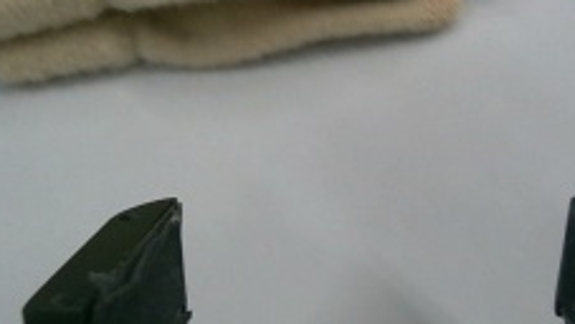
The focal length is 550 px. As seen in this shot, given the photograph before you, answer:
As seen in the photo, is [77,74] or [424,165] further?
[77,74]

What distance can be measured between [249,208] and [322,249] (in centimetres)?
2.5

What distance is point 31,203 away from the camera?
0.169 meters

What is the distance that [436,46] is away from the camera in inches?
7.39

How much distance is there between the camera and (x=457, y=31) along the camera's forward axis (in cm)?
19.1

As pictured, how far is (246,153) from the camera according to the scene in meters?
0.170

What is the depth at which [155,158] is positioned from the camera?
6.81 inches

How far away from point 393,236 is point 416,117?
0.138 ft

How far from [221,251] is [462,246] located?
0.066 metres

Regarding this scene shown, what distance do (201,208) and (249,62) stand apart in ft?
0.189

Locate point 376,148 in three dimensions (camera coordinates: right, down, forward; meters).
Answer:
(0.027, -0.004, 0.166)

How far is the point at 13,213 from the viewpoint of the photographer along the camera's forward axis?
0.168 meters

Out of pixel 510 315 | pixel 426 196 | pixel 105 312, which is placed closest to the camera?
pixel 105 312

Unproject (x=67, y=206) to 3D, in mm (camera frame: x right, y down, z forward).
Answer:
(-65, 13, 167)

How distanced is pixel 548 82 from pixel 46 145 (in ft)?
0.534

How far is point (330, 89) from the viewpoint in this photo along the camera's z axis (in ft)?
0.593

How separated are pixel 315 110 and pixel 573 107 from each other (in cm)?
8.1

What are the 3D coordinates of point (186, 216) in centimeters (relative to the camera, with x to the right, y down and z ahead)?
(-2.9, 1.6, 16.0)

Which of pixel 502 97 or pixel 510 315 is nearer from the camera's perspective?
pixel 510 315

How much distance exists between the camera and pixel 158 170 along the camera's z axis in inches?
6.70

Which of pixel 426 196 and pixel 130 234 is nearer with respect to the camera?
pixel 130 234

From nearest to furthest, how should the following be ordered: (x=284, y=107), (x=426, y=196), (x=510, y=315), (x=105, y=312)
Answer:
1. (x=105, y=312)
2. (x=510, y=315)
3. (x=426, y=196)
4. (x=284, y=107)

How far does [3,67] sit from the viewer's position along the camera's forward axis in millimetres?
185
